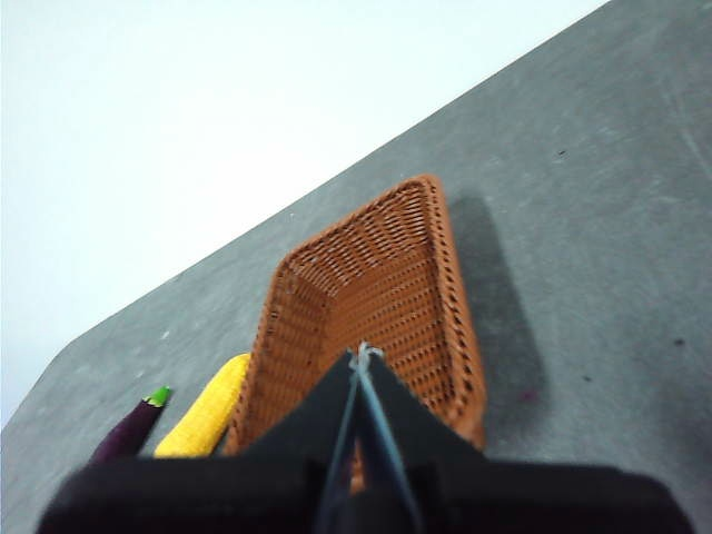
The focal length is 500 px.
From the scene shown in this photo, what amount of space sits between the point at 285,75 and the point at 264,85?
3.4 centimetres

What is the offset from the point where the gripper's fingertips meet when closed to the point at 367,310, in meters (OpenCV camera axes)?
(0.003, 0.016, 0.323)

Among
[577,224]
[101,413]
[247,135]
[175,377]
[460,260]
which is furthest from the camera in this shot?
[247,135]

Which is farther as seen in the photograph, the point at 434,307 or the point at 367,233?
the point at 367,233

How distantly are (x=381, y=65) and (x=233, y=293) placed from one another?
0.373 m

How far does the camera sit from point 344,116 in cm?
73.0

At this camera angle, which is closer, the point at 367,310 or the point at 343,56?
the point at 367,310

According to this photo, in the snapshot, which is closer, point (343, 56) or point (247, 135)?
point (343, 56)

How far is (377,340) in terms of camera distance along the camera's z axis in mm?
418

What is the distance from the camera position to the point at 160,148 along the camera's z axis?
0.765 metres

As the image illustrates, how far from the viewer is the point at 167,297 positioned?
2.795 feet

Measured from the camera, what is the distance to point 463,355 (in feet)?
0.920

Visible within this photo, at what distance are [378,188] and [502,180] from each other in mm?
200

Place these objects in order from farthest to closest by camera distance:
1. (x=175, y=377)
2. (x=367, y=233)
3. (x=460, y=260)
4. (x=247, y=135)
(x=247, y=135), (x=175, y=377), (x=367, y=233), (x=460, y=260)

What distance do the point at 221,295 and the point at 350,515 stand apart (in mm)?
682

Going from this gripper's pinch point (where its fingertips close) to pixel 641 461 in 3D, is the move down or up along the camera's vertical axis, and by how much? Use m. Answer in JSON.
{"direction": "down", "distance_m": 0.071}

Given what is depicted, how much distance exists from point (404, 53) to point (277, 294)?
39.7cm

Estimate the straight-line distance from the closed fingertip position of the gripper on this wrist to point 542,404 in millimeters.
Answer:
208

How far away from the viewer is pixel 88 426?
0.666 metres

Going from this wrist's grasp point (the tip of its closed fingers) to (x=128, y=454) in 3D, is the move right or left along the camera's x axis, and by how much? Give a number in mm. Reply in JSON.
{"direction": "left", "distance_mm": 247}

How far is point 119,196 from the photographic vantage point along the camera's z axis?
0.814m

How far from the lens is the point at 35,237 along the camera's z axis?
864 millimetres

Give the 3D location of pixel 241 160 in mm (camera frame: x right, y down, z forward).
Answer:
(-190, -162, 776)

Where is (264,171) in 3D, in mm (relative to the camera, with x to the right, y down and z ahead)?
(-158, -147, 787)

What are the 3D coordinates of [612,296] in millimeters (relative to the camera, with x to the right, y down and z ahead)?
(161, 20, 327)

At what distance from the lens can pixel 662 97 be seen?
0.438 metres

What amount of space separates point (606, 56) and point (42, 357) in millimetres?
1092
